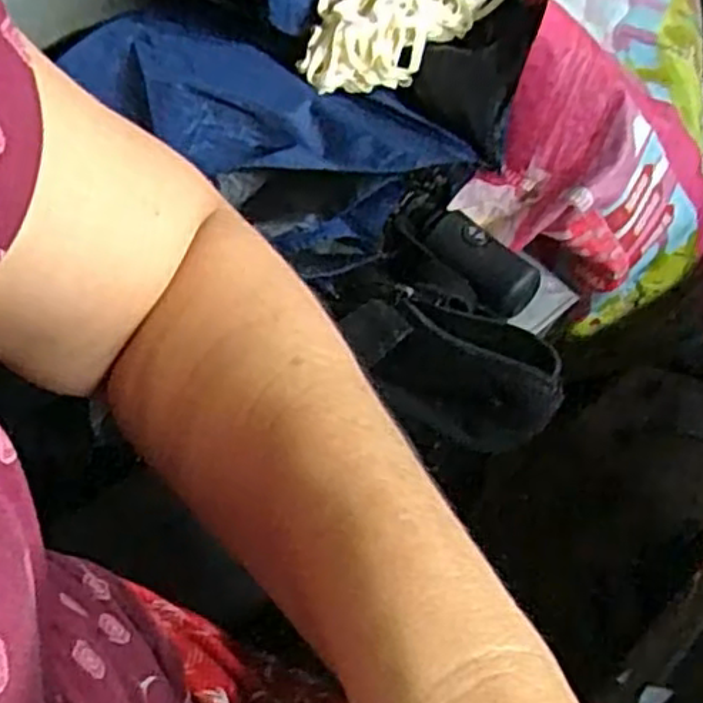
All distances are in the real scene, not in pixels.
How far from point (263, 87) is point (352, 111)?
0.051 meters

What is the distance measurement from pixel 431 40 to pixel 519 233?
13.9 cm

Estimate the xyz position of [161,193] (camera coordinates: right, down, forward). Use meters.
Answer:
(-0.059, -0.049, 0.259)

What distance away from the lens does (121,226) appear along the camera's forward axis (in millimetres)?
240

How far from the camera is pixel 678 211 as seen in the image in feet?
1.587

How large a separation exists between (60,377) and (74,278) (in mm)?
63

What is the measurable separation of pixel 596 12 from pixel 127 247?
1.328 feet

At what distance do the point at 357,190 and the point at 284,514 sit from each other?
0.253 metres

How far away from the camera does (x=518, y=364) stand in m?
0.370

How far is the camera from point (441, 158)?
44.6 cm

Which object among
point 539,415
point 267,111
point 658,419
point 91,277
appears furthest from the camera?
point 658,419

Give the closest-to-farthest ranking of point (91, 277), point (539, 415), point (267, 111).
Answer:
point (91, 277), point (539, 415), point (267, 111)

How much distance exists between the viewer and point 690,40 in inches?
21.14

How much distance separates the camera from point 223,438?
240 mm

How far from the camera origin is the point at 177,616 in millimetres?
443

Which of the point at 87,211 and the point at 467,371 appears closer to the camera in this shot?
the point at 87,211

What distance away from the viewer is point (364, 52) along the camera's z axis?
476 mm

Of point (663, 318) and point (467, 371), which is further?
point (663, 318)

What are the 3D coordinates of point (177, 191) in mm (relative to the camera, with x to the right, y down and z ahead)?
(-56, -51, 270)

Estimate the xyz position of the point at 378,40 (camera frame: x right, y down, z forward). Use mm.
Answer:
(16, -178, 481)

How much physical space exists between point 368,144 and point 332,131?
20mm

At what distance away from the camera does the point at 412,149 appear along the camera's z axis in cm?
43.8

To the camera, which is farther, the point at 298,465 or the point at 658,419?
the point at 658,419
